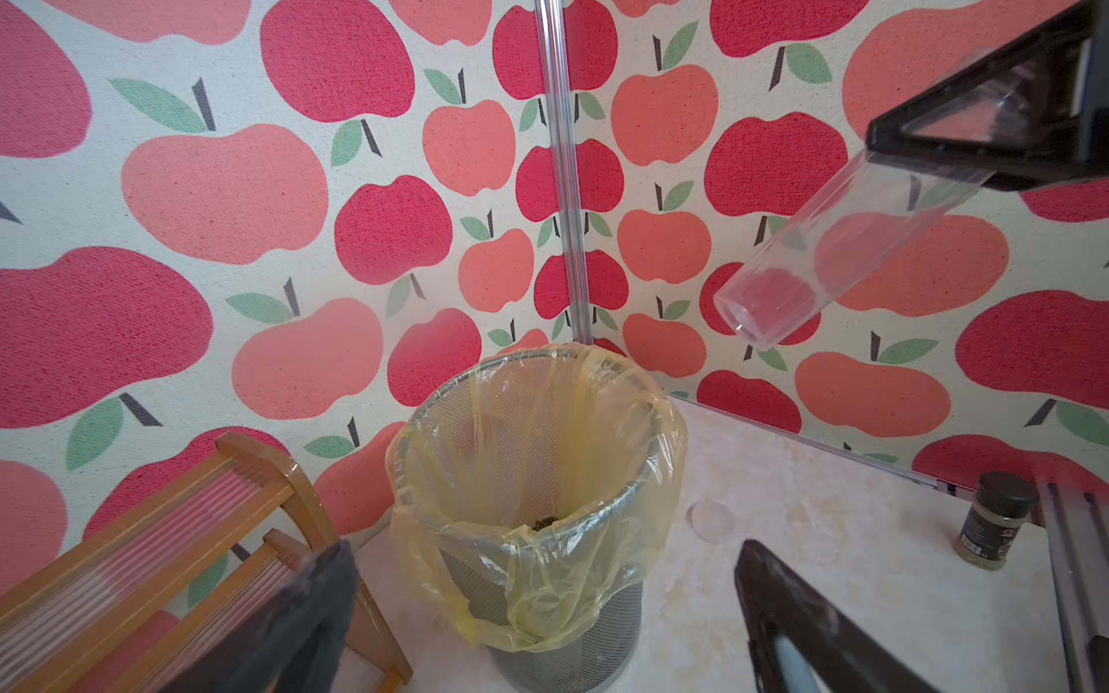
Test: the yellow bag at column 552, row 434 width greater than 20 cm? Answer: yes
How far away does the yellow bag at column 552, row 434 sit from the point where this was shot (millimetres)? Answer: about 476 mm
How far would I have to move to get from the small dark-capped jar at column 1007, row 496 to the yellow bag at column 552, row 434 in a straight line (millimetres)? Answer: about 476 mm
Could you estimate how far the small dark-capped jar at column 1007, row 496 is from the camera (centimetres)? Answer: about 39.9 cm
